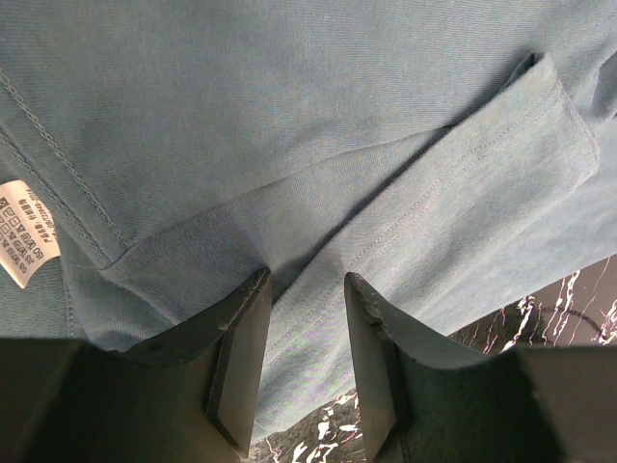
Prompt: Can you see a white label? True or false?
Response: true

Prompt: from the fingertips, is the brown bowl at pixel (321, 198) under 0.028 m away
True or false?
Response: not found

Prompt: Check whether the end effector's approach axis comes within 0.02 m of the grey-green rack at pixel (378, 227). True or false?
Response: not in this picture

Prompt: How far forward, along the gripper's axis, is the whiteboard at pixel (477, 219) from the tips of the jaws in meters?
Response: whiteboard not found

